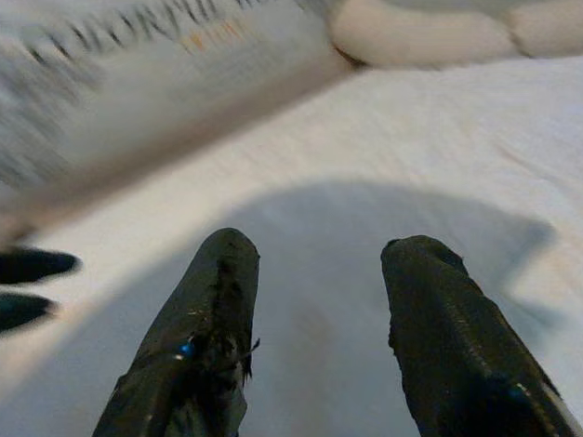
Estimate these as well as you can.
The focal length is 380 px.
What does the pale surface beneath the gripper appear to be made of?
It appears to be made of soft fabric.

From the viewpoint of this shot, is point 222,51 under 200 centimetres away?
Yes.

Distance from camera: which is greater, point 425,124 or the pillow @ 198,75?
The pillow @ 198,75.

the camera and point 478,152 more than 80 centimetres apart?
No.

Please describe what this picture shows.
Two dark, rough-edged gripper fingers extend over a pale fabric surface with a broad shadow on it, while a light-coloured item printed with large dark lettering and a rounded beige shape appear blurred in the background.

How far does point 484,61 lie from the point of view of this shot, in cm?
~88.2 centimetres.

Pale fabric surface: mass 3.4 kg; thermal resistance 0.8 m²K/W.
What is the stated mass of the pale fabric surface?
3.4 kg

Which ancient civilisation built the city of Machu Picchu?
The Inca civilisation

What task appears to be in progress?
The open gripper appears to be positioned over a pale fabric surface, but no specific task is evident.

